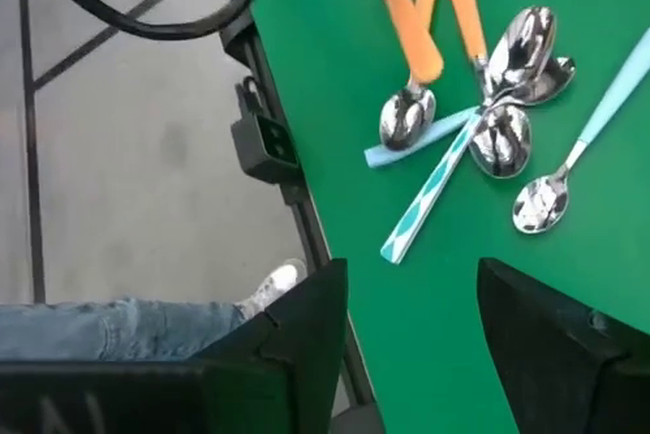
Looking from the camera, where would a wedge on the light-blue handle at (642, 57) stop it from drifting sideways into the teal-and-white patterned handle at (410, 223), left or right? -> Left
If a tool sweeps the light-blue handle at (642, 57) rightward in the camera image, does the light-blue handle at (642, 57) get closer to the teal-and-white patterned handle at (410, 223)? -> No
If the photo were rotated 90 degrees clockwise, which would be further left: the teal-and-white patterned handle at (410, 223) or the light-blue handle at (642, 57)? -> The teal-and-white patterned handle
